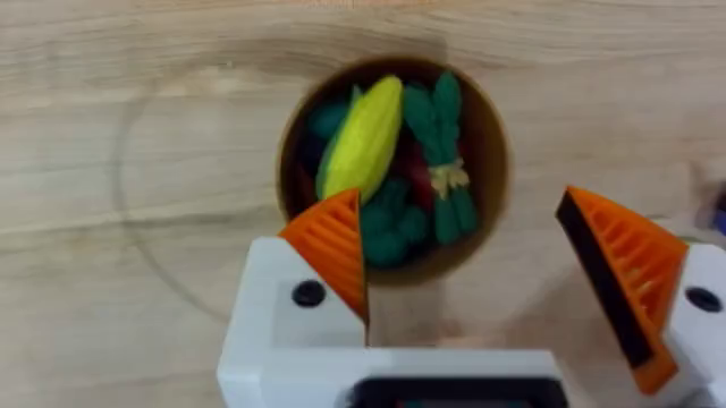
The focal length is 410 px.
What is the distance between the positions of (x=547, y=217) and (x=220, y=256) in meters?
0.27

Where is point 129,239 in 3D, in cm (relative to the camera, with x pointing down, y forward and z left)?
(2.5, 32.2, 17.9)

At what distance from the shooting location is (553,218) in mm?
350

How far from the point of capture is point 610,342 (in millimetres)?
372

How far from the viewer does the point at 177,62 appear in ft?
1.00

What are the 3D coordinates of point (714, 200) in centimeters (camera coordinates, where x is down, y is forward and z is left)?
(-0.7, 36.0, -30.9)

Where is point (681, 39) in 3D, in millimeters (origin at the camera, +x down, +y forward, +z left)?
(-137, 336, -261)

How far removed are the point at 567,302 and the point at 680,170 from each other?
0.482 feet

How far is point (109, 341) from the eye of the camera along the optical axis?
0.33 m

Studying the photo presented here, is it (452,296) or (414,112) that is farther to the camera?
(452,296)

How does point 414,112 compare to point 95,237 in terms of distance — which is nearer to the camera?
point 414,112

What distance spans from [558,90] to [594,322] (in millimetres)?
206

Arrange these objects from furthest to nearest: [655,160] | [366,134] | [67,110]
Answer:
1. [655,160]
2. [67,110]
3. [366,134]

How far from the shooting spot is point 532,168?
0.34m

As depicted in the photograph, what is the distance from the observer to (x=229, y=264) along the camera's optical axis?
0.33 metres

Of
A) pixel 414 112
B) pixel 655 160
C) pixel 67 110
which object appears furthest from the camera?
pixel 655 160

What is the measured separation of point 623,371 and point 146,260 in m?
0.43

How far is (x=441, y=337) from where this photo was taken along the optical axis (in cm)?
35.9

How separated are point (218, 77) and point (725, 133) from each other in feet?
1.38

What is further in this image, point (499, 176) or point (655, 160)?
point (655, 160)

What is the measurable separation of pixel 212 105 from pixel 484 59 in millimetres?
214

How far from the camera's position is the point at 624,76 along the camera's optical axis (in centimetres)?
33.6

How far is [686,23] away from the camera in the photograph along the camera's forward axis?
33.4 cm
